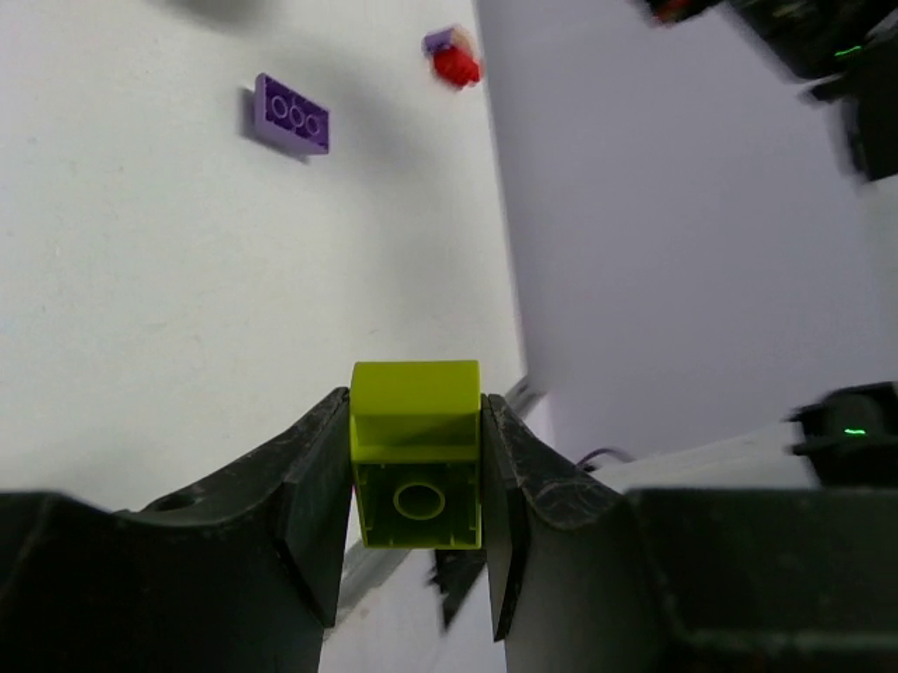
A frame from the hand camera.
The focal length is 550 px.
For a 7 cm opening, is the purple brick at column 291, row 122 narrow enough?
yep

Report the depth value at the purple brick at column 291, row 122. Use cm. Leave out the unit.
36.1

